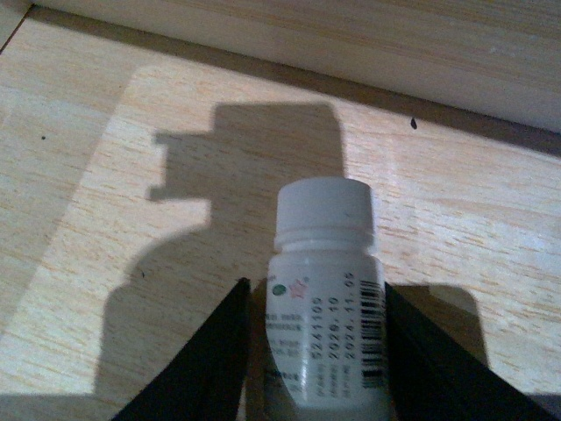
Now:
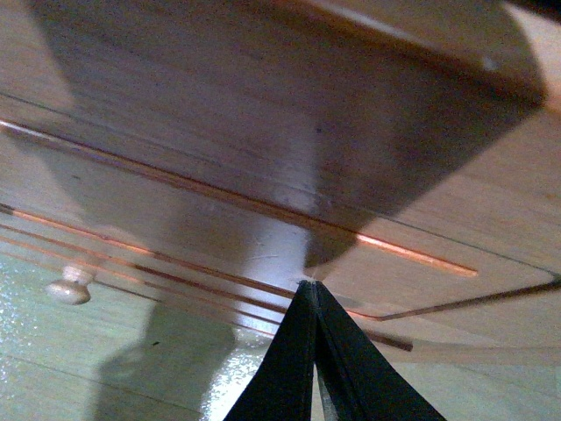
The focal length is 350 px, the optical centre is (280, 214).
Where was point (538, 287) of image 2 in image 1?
out of view
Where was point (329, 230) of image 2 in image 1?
out of view
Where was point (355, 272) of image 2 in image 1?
out of view
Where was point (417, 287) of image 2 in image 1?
out of view
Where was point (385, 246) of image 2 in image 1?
out of view
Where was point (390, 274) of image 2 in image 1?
out of view
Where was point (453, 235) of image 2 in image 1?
out of view
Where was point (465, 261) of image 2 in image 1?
out of view
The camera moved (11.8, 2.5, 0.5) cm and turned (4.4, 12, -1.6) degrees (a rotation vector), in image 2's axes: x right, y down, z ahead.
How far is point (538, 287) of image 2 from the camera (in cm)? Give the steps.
Same point in image 1: out of view, so can't triangulate
Estimated depth ≈ 7.4 cm
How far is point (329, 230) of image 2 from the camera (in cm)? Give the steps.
Same point in image 1: out of view, so can't triangulate
Estimated depth ≈ 7.5 cm
